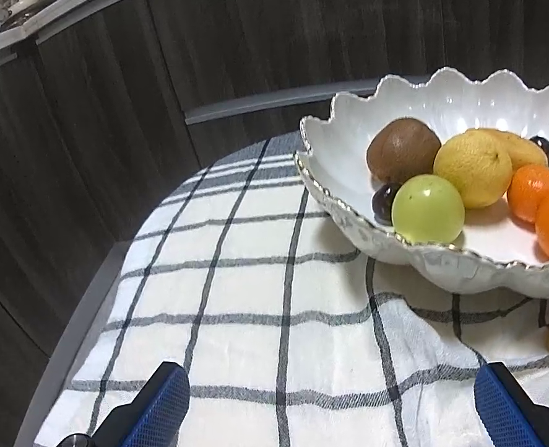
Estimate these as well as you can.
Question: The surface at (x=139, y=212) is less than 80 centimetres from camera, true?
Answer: nope

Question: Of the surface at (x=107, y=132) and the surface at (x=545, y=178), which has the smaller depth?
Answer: the surface at (x=545, y=178)

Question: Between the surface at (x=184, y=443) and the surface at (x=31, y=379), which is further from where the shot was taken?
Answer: the surface at (x=31, y=379)

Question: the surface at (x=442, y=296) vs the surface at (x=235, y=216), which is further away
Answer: the surface at (x=235, y=216)

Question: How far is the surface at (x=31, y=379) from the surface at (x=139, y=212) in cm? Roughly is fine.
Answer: 55 centimetres

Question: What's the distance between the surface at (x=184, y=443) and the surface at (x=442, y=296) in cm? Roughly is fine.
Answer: 17 centimetres

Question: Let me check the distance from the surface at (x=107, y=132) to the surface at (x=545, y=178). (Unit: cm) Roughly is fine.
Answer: 96 centimetres

